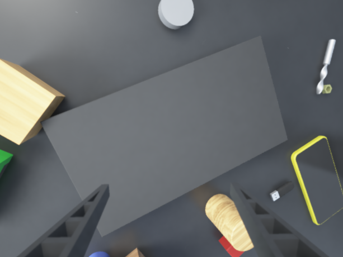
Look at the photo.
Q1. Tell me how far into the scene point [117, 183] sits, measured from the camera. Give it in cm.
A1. 24.1 cm

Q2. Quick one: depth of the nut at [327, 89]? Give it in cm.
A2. 36.1 cm

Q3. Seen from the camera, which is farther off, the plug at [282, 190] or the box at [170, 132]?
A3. the plug

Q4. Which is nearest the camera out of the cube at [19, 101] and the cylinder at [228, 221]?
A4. the cube

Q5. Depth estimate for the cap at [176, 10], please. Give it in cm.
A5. 26.4 cm

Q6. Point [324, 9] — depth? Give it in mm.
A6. 341 mm

